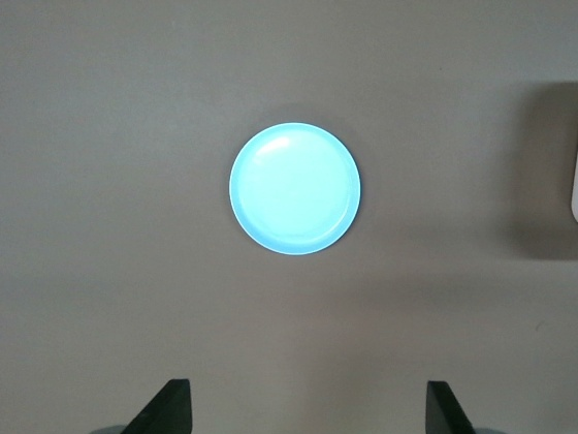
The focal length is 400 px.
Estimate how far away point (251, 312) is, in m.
0.626
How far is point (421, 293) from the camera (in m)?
0.623
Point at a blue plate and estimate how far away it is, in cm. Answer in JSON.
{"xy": [294, 180], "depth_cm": 57.9}
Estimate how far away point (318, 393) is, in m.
0.657
